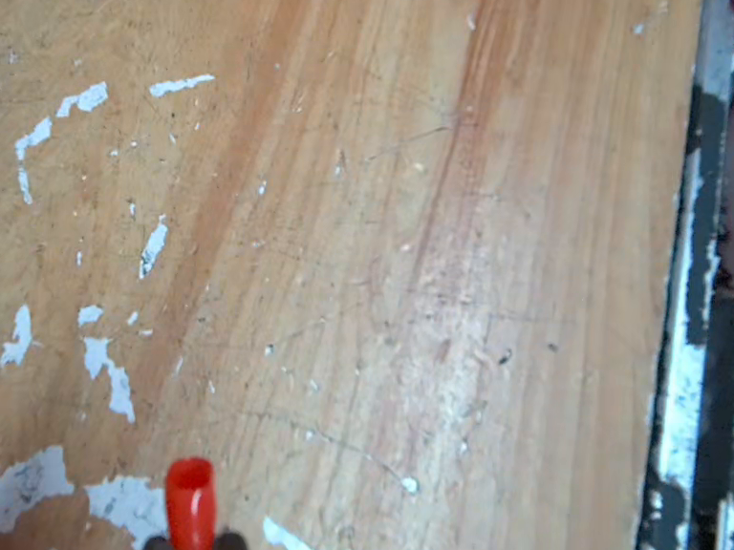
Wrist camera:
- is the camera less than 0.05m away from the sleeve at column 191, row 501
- no
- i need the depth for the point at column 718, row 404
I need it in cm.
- Roughly 21.2cm.
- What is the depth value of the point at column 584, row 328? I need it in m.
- 0.201m.
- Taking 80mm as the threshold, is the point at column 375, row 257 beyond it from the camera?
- yes
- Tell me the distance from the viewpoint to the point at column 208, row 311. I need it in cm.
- I'd estimate 16.7cm.
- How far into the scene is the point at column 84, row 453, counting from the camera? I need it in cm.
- Maybe 15.0cm.
